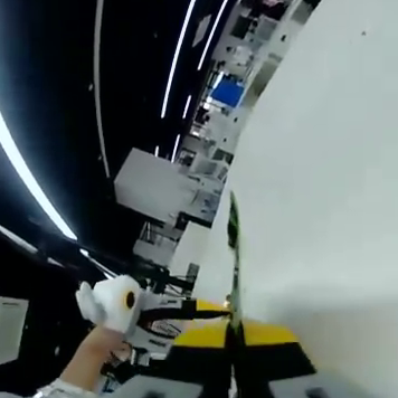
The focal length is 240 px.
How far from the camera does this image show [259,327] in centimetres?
9.6

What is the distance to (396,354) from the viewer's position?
6.0 centimetres

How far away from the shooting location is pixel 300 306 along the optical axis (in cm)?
15.8

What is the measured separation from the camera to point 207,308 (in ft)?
0.999

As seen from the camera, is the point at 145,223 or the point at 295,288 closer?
the point at 295,288

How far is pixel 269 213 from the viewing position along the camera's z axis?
311 millimetres

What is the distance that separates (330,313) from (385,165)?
0.107 meters

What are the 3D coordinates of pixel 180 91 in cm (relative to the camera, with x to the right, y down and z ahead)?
(-53.8, -268.6, 545.0)

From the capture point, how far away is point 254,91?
2709mm

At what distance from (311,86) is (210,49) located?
578.9 cm

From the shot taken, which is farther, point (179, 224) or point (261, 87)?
point (179, 224)

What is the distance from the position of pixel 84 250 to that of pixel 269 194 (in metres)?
0.754

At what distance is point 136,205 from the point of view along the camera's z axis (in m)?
4.919

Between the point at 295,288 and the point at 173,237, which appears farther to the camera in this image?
the point at 173,237

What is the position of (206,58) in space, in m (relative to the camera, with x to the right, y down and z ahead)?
(0.043, -3.360, 4.929)

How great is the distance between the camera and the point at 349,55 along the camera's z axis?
219 millimetres

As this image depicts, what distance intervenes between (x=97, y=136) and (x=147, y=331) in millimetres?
3950
